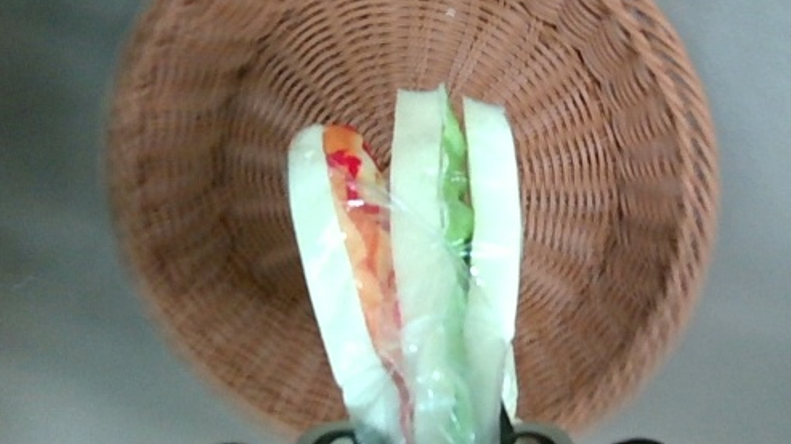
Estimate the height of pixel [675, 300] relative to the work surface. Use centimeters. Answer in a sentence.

It's 6.0 centimeters up.

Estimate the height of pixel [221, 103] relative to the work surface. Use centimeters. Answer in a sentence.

Its height is 1.7 centimeters.

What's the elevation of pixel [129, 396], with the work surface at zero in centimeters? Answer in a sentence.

Its height is 0.0 centimeters.

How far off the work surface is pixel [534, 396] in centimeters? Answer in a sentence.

Its height is 4.2 centimeters.

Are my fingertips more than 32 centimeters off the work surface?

No.

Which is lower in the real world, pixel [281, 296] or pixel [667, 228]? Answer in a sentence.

It's pixel [281, 296].

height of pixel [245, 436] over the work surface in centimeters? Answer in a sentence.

It's 0.0 centimeters up.

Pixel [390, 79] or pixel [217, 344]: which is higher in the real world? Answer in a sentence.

Pixel [217, 344] is higher.

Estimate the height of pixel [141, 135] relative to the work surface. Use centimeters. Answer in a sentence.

It's 4.8 centimeters up.

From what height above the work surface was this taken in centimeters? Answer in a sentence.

It's 33.2 centimeters up.

